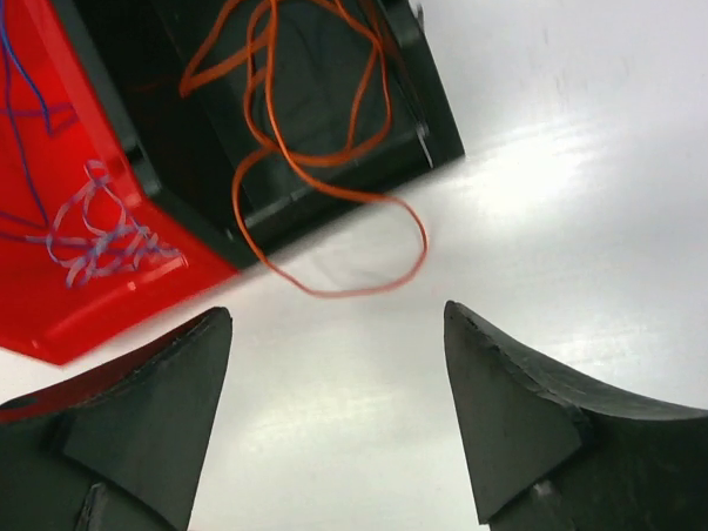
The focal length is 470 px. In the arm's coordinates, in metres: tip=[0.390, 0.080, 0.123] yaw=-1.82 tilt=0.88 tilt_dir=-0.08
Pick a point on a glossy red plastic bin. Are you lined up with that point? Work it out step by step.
Glossy red plastic bin: at (42, 310)
Where the gripper would land if lowered straight down: (380, 289)
Offset right in the image ≈ -0.174 m
Offset up in the image ≈ -0.008 m
Image right, in the arm's axes = (cos(yaw), sin(yaw)) = (cos(-1.82), sin(-1.82)) = (-0.247, -0.969)
Image up, in the arm's axes = (-sin(yaw), cos(yaw)) = (0.969, -0.247)
Move = offset right × image right + offset up × image up = -0.174 × (-0.247, -0.969) + (-0.008) × (0.969, -0.247) = (0.035, 0.171) m
New position = tip + move = (0.390, 0.080) + (0.035, 0.171) = (0.425, 0.251) m
Distance to move = √(0.035² + 0.171²) = 0.175 m
Lined up (within 0.02 m)? 0.175 ≥ 0.02, so no
